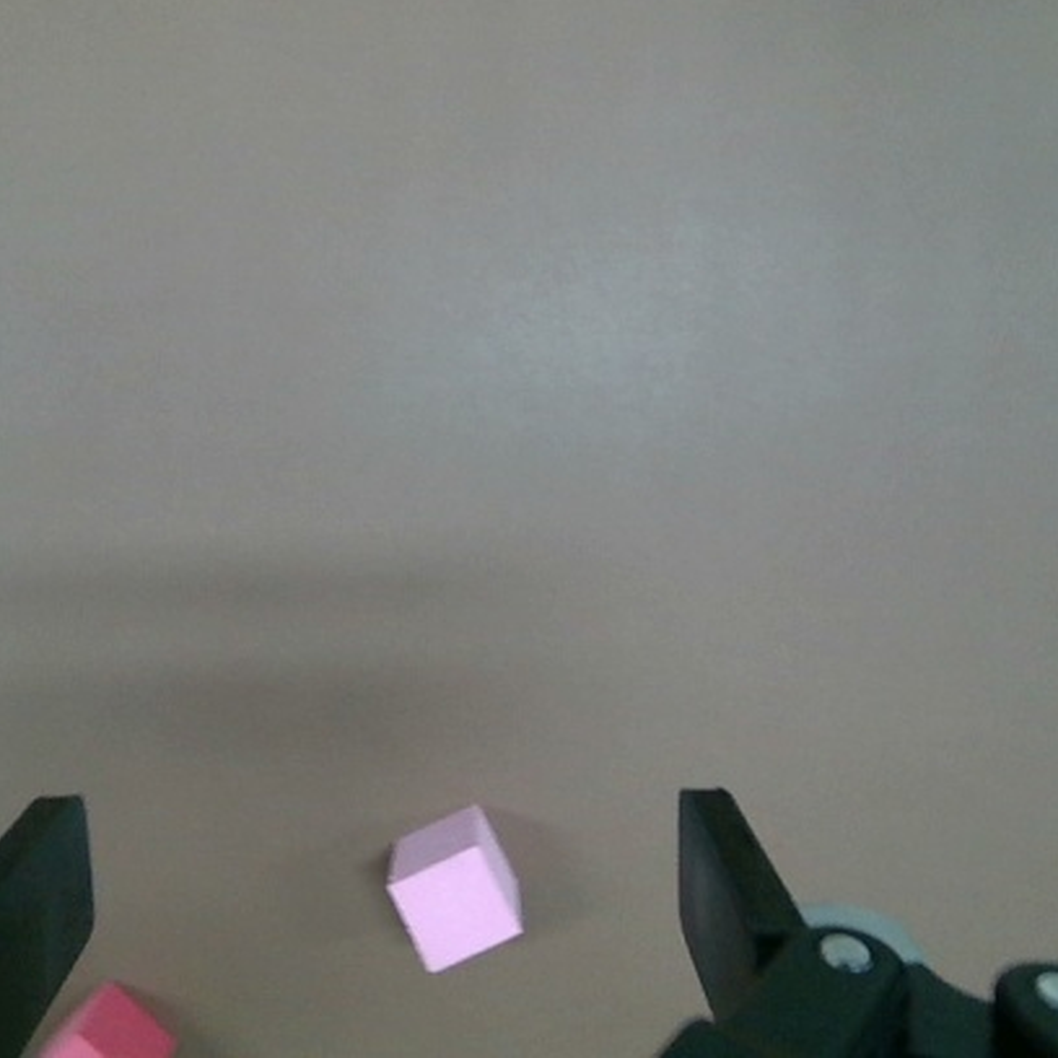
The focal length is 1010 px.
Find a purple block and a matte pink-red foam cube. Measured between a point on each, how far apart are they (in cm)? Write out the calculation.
Purple block: at (455, 890), depth ~ 59.2 cm
Matte pink-red foam cube: at (110, 1020), depth ~ 63.3 cm
Gap in the image plane ~ 24.2 cm
Depth gap = 63.3 - 59.2 = 4.1 cm
Straight-line distance = sqrt(gap in the image plane**2 + depth gap**2) = sqrt(24.2**2 + 4.1**2) = 24.5 cm
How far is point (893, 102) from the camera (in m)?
0.64
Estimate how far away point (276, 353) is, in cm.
64.9
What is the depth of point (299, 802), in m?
0.65
